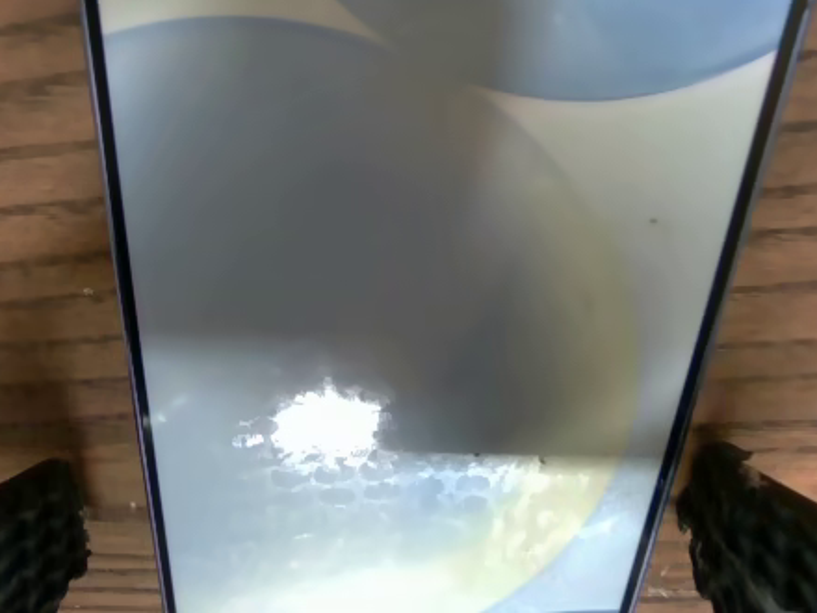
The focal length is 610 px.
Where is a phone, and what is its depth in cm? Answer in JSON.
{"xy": [433, 132], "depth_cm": 6.8}
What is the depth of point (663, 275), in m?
0.07
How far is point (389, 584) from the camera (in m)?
0.10
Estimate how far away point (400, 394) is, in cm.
8.1
